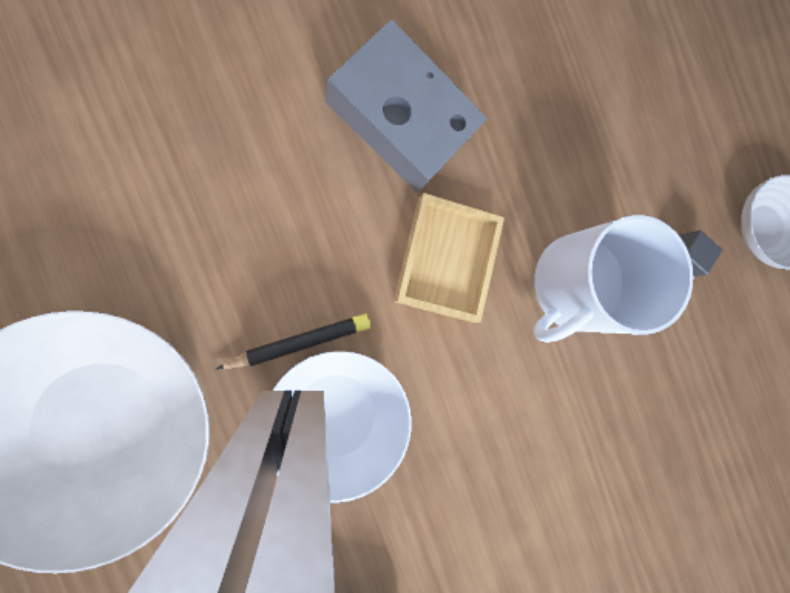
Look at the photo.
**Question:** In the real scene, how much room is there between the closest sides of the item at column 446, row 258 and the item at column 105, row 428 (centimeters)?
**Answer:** 16.3 cm.

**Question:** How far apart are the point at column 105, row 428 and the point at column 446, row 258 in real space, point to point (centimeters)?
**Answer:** 30.3 cm.

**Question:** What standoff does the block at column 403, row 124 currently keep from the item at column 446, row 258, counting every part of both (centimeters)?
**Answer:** 0.5 cm.

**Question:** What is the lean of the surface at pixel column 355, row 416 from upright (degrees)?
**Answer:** 90 degrees.

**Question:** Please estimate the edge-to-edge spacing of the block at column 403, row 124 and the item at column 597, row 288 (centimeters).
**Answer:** 12.2 cm.

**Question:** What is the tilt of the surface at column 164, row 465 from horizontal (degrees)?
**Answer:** 30 degrees.

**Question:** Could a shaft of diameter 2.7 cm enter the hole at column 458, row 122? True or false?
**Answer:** False.

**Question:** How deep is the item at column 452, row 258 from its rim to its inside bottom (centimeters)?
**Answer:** 1.4 cm.

